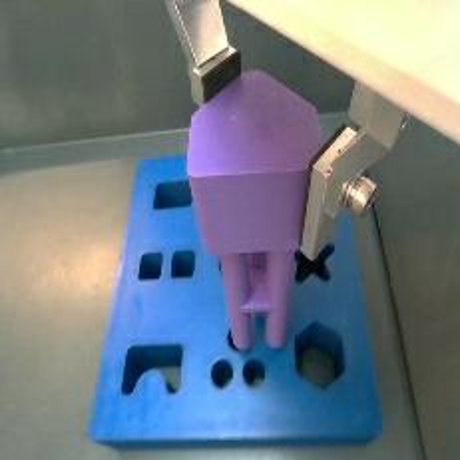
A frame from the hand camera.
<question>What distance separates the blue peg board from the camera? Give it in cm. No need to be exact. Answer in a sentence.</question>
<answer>It's roughly 31 cm from the lens.</answer>
